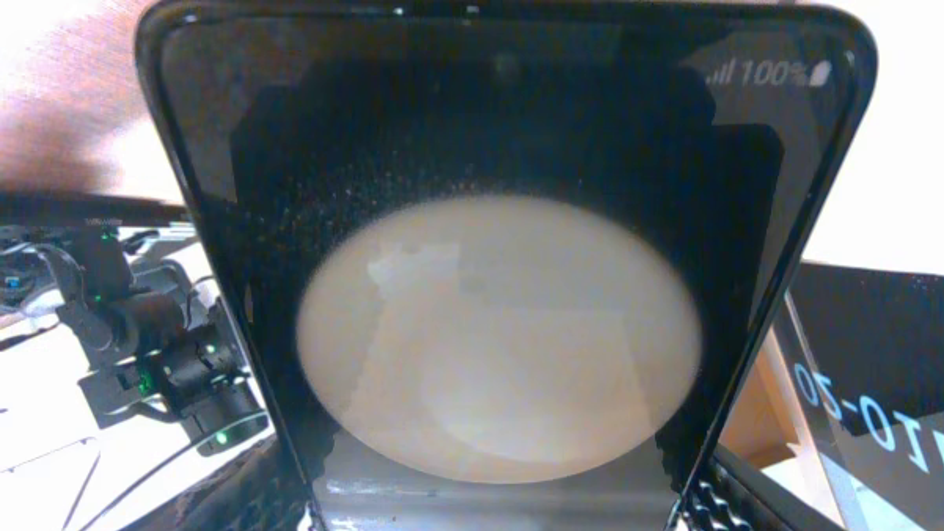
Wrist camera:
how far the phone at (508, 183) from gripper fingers Approximately 5.8 centimetres.
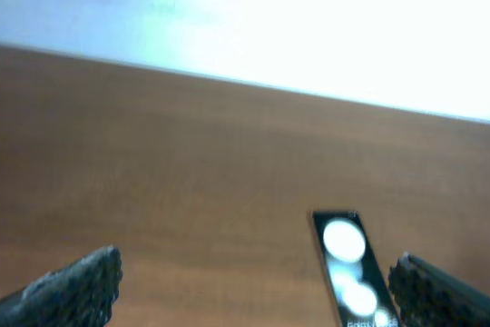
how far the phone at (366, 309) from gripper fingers Approximately 29.1 centimetres.
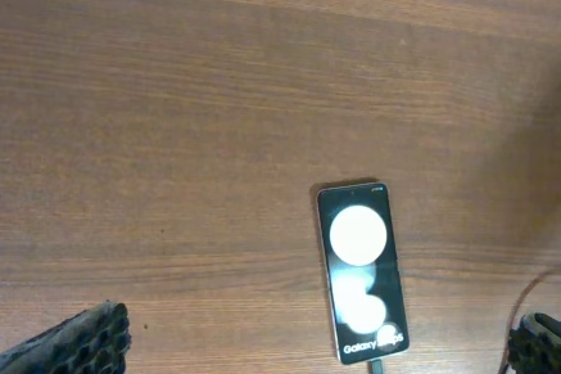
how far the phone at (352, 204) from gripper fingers Approximately 30.8 centimetres.
